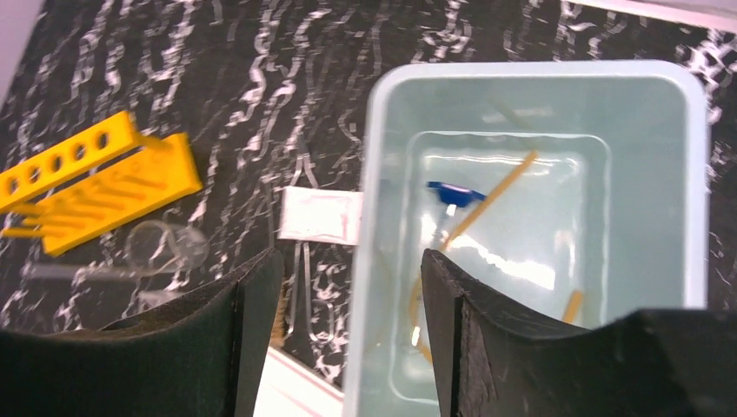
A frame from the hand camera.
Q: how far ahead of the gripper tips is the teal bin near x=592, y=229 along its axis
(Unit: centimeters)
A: Moving straight along its axis, the tool tip reaches the level of the teal bin near x=592, y=229 after 12.7 centimeters.
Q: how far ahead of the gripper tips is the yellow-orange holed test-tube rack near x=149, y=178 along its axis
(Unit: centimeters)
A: Moving straight along its axis, the tool tip reaches the level of the yellow-orange holed test-tube rack near x=149, y=178 after 25.4 centimeters.
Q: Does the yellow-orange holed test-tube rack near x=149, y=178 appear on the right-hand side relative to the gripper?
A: No
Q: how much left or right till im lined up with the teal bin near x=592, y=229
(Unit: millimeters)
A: The TCP must translate sideways to align with the teal bin near x=592, y=229, by 218 millimeters to the right.
